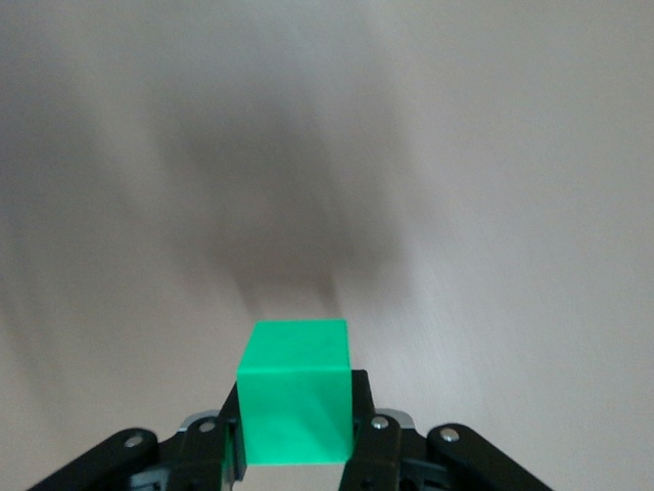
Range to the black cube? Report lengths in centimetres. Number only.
No black cube in view.
Is a green cube in the frame?
Yep.
